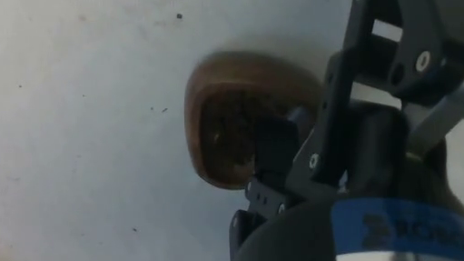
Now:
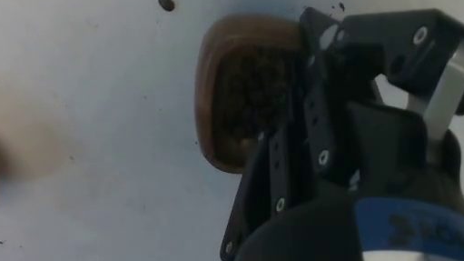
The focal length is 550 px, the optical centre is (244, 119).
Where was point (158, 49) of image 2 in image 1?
[83, 193]
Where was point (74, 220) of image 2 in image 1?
out of view
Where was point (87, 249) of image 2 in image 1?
out of view
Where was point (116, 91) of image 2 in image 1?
[54, 231]
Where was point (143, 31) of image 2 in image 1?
[64, 180]
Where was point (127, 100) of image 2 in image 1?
[67, 237]
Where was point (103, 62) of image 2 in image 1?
[34, 208]
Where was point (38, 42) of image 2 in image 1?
out of view
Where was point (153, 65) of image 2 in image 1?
[82, 207]
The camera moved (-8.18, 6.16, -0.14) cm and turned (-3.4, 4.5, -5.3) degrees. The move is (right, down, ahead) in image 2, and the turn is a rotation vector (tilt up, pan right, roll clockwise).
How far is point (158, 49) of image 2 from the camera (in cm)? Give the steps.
In image 1: (83, 193)
Lens distortion: small
With the camera's turn undone = (83, 193) rotated by (3.4, -4.5, 5.3) degrees = (31, 144)
Disparity in x = 31 − 158 = -127 px
Pixels from centre = 31 − 244 = -213 px
Depth = (focal length × move right − pixels from centre × move ahead) / disparity = (550 × (-8.18) − (-213) × (-0.14)) / (-127) = (-4499 − 29.82) / (-127) = -4528.82 / (-127) = 35.7 cm
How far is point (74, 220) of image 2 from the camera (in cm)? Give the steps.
In image 1: out of view, so can't triangulate
Depth ≈ 51.3 cm
